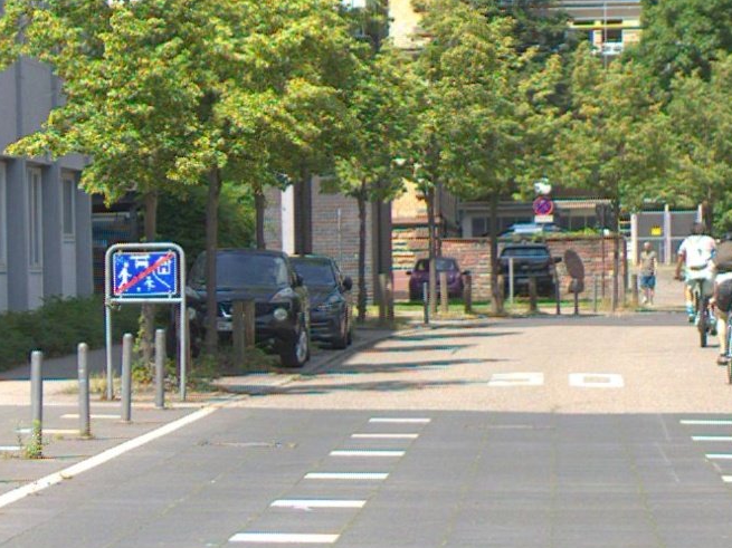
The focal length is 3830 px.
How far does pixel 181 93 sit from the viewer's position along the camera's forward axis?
39.6 metres

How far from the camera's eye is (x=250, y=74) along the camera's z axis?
48.4m

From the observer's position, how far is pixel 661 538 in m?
20.4

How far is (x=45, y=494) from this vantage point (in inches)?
920
